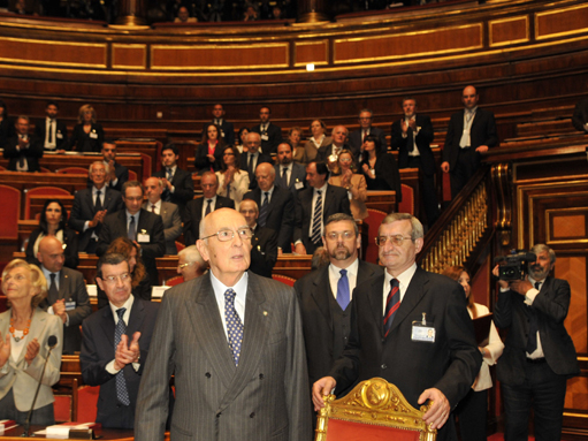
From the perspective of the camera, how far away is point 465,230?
20.5 ft

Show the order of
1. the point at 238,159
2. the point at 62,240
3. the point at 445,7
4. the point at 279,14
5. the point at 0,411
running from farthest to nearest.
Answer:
the point at 279,14
the point at 445,7
the point at 238,159
the point at 62,240
the point at 0,411

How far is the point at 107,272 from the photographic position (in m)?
3.13

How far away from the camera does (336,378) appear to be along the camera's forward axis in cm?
275

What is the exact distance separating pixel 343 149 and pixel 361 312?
188 inches

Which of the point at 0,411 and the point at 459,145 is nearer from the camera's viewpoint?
the point at 0,411

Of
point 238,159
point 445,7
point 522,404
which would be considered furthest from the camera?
point 445,7

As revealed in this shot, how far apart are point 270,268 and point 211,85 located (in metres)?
6.48

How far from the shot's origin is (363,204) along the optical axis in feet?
21.8

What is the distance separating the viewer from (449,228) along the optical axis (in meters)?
5.90

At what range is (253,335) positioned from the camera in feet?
6.83

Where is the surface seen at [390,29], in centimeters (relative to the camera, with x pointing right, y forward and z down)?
(137, 1069, -273)

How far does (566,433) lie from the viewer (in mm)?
6063

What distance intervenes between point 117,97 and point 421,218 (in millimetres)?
5475

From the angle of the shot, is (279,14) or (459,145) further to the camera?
(279,14)

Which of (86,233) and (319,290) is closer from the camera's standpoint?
(319,290)

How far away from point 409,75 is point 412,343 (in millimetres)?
8223

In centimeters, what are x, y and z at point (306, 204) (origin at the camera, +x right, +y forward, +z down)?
(11, 644, -14)

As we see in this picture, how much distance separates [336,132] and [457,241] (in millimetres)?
2155

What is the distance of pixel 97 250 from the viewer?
231 inches

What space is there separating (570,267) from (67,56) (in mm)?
8046

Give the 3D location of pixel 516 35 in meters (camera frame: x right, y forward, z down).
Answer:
(2.89, 9.92, -2.42)

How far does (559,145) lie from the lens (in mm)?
6309
